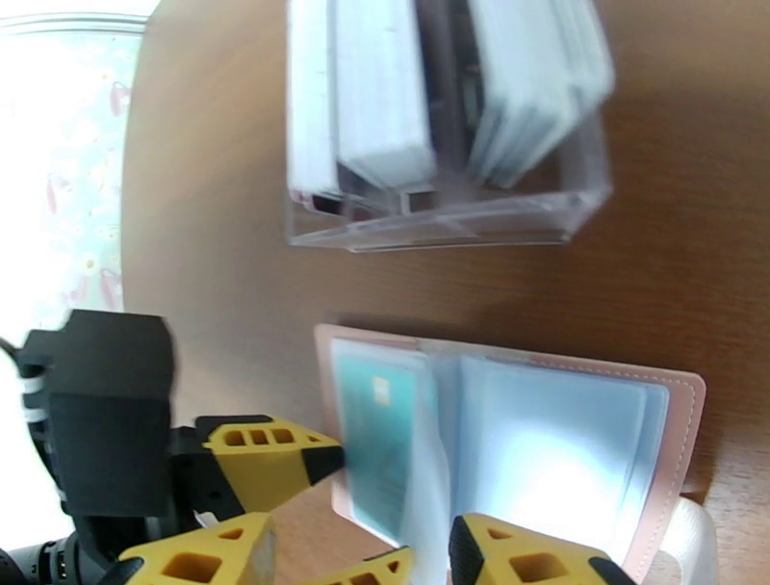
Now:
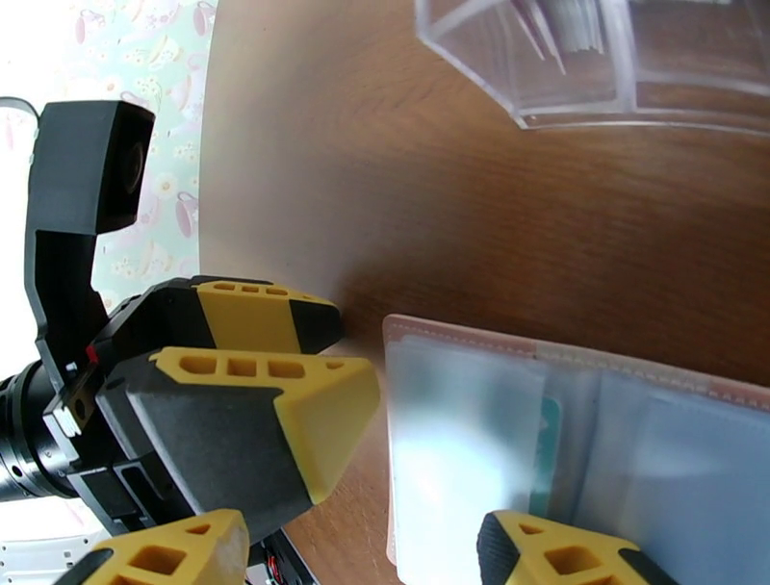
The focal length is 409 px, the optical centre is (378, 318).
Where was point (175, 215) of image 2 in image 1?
[100, 290]
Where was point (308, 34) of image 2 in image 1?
[217, 154]
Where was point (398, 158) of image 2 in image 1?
[286, 266]
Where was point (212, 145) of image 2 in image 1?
[133, 230]
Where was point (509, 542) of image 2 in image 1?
on the gripper
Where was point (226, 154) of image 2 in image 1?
[148, 241]
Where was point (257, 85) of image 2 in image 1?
[175, 186]
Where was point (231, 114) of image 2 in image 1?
[151, 205]
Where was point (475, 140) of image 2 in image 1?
[330, 259]
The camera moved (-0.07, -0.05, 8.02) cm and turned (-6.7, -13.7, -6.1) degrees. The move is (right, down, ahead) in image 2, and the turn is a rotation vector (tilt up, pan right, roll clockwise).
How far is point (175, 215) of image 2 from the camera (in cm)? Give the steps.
In image 1: (100, 290)
Lens distortion: too large to triangulate
Estimated depth ~ 51.4 cm
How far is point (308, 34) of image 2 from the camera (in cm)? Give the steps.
In image 1: (217, 154)
Lens distortion: too large to triangulate
Estimated depth ~ 17.3 cm
